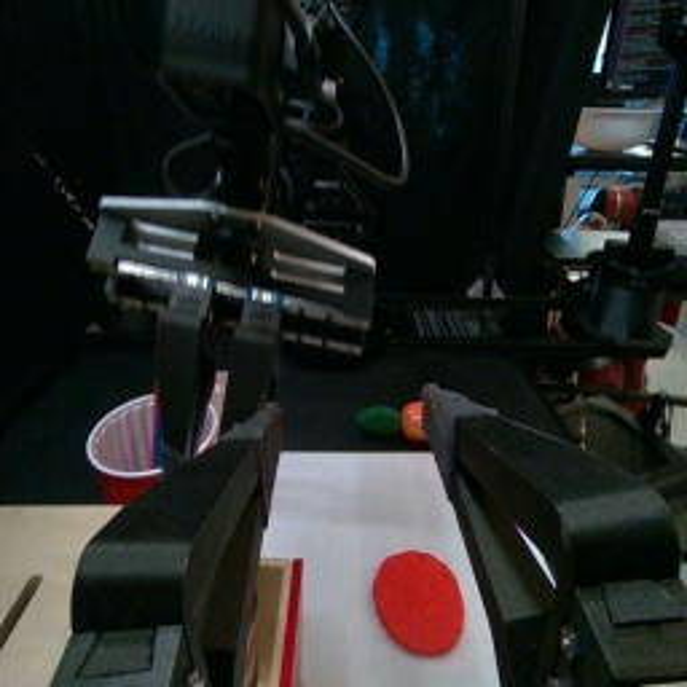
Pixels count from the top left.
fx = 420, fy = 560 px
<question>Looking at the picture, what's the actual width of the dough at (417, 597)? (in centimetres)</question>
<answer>I'd say 8.0 centimetres.</answer>
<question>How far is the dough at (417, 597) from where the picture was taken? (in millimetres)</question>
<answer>383 millimetres, roughly.</answer>
